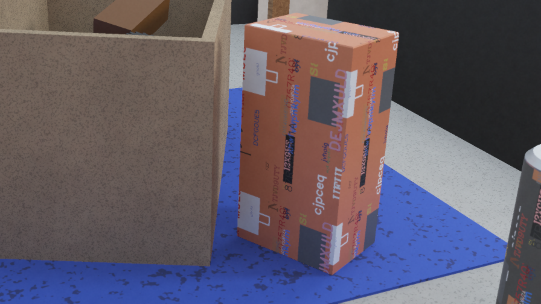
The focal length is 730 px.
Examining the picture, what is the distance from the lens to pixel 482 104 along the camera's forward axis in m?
1.037

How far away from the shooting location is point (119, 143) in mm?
502

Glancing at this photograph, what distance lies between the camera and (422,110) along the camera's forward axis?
116.9 centimetres

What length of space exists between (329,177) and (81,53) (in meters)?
0.188

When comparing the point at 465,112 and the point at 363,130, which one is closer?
the point at 363,130

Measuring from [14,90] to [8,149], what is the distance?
4.4cm

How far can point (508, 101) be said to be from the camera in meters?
0.989

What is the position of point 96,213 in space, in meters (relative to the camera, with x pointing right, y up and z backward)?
(-0.125, -0.045, -0.522)

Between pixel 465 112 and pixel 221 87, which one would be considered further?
pixel 465 112

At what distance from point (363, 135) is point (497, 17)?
1.835 ft

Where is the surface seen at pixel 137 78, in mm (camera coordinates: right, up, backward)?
(-88, 49, -484)

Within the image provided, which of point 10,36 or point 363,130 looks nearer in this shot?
point 10,36

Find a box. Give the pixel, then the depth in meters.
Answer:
[314, 136], 0.509 meters

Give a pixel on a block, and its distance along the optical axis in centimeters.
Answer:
[132, 17], 63.3 centimeters

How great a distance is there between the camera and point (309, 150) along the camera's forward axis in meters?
0.515

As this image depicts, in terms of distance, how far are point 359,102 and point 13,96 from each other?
234 mm

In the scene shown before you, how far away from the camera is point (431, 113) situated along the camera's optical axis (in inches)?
45.21

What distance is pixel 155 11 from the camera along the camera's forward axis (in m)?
0.655

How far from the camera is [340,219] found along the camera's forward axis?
521 millimetres
